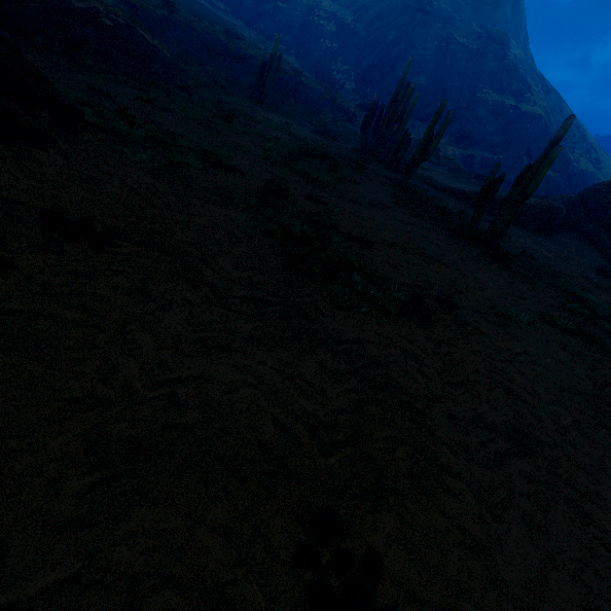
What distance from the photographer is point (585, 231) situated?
18.3m

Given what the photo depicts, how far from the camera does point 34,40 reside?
11.9 m

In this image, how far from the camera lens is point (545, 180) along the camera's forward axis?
140 feet

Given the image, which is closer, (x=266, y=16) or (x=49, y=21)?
(x=49, y=21)

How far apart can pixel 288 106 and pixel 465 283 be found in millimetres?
28267

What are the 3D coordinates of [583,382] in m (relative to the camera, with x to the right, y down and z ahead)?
(4.16, 1.15, 5.04)

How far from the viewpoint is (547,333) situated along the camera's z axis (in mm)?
6239

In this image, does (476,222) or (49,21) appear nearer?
(476,222)

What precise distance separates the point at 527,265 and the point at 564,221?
1278 cm

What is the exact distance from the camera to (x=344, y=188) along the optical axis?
10697 millimetres

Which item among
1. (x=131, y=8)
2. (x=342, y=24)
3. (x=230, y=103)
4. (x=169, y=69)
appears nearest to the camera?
(x=169, y=69)

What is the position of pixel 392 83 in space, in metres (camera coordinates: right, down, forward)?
(12.01, -30.92, 46.82)

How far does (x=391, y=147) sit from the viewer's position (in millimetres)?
19466

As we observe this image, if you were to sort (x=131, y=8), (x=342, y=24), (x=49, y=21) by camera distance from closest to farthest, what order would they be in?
(x=49, y=21)
(x=131, y=8)
(x=342, y=24)

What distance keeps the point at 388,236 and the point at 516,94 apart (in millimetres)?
59859

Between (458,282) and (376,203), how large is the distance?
492 centimetres

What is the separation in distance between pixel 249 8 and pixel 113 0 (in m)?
37.0

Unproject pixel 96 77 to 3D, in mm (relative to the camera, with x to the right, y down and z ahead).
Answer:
(-7723, -8392, 12035)

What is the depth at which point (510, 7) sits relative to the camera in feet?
242

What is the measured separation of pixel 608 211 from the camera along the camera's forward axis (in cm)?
1844

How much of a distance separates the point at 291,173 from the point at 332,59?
161ft

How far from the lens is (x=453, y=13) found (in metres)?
56.9

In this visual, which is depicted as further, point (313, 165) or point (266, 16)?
point (266, 16)
